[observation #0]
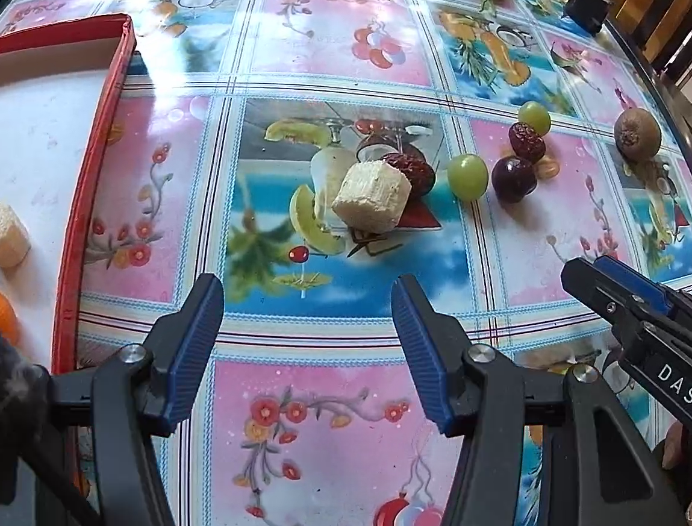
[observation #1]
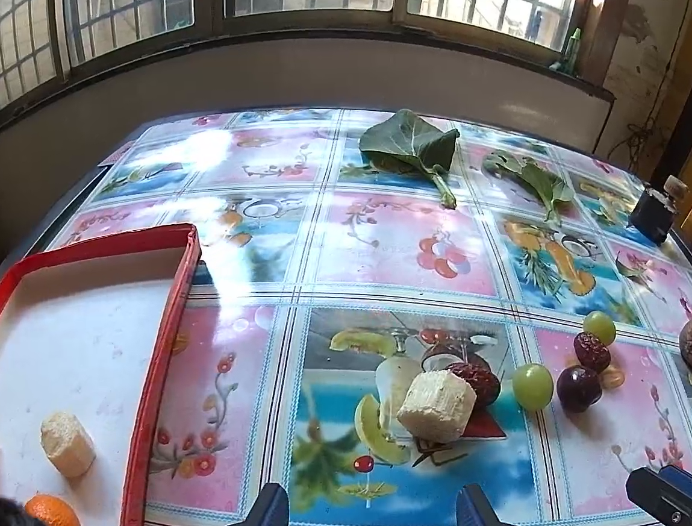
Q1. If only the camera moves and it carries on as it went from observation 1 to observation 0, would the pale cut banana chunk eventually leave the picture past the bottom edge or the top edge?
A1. the top edge

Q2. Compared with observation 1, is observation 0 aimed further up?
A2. no

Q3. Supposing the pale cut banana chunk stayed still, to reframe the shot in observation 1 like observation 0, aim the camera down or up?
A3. down

